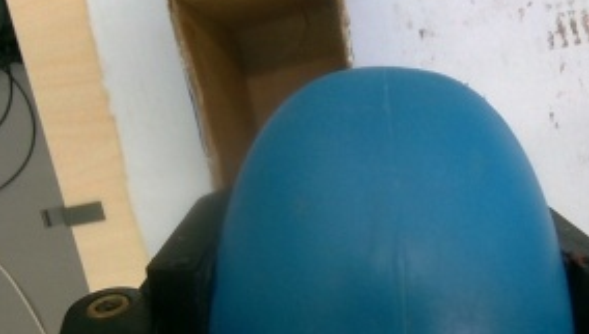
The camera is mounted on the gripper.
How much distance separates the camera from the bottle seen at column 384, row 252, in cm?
6.5 centimetres

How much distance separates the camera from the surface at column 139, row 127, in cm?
45.1 centimetres

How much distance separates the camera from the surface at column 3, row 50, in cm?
114.6 centimetres

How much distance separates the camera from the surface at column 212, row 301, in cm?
7.7 centimetres

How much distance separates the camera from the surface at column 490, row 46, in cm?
39.7 centimetres

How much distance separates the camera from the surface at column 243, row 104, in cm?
39.0 centimetres

